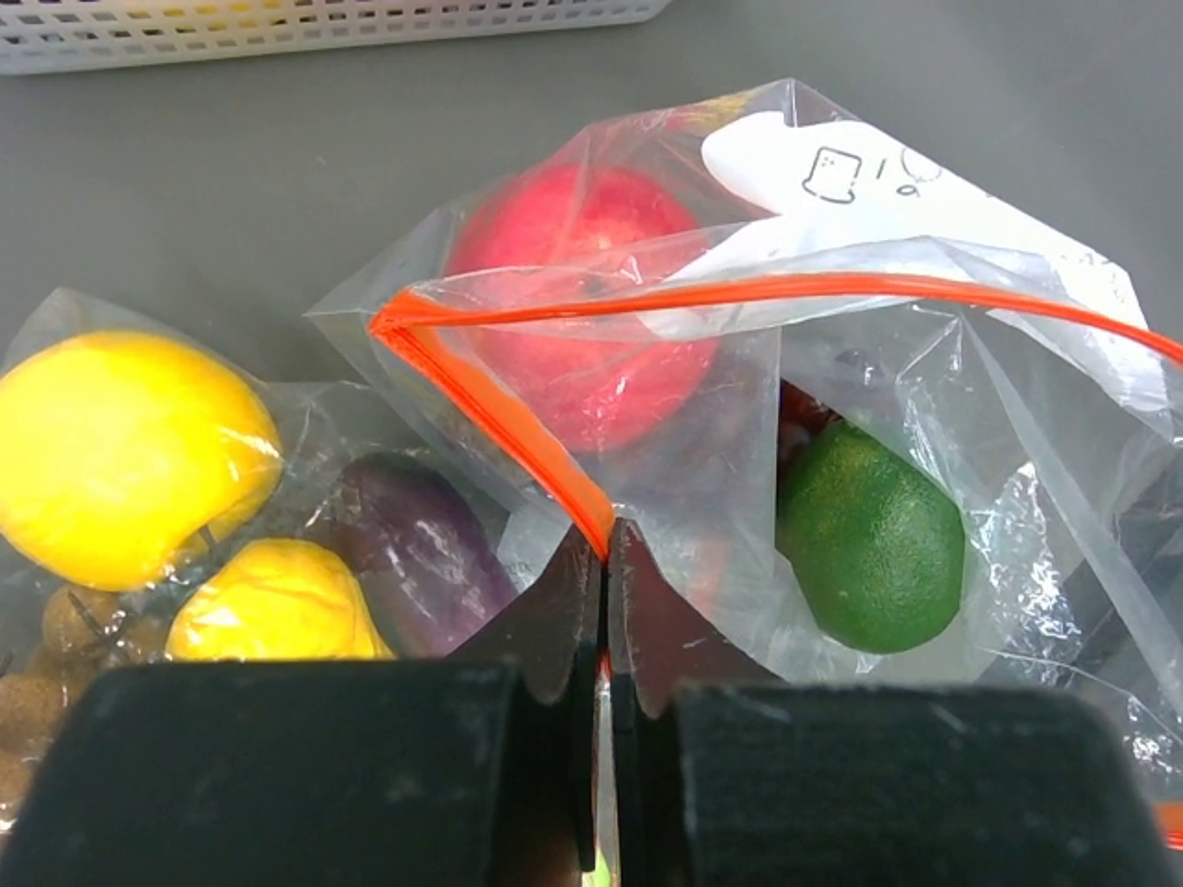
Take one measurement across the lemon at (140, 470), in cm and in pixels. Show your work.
True size ≈ 7.6 cm
Edges: (140, 333), (140, 586)
Size in the image = 586 − 333 = 253 px
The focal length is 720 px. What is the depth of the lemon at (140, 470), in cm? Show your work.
Distance = focal length × true size / size in the image = 720 × 7.6 / 253 = 21.6 cm
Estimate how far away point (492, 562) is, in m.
0.26
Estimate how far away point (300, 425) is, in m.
0.27
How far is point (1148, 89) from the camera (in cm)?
38.9
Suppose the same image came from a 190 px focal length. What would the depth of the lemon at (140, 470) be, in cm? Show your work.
Distance = focal length × true size / size in the image = 190 × 7.6 / 253 = 5.7 cm
